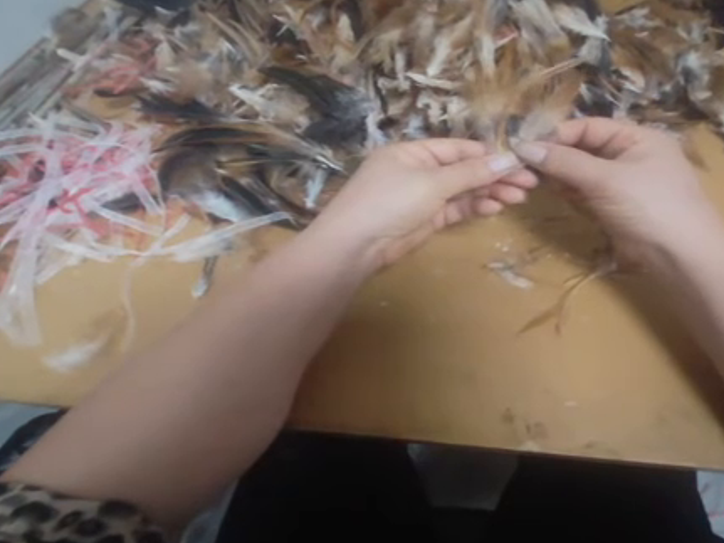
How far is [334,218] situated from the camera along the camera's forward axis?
272mm

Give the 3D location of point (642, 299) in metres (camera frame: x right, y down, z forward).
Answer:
(0.177, 0.024, 0.318)

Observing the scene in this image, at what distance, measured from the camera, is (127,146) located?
40.1 centimetres

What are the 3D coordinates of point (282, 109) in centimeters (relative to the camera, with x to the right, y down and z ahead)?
(-5.6, -15.6, 38.1)

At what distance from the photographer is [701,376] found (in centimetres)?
28.9

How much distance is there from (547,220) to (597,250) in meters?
0.044

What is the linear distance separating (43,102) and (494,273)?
0.399 meters

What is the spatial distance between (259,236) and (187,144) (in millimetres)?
102

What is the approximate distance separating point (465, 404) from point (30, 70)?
1.644 ft

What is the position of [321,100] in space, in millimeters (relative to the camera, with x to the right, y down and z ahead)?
(-27, -159, 364)

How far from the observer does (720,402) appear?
11.03 inches

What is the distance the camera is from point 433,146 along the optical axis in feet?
0.955

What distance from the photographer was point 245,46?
42.0 centimetres

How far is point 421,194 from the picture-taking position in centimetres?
26.9

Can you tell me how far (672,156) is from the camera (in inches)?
9.54

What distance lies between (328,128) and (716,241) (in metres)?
0.258

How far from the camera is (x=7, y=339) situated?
34.2 centimetres
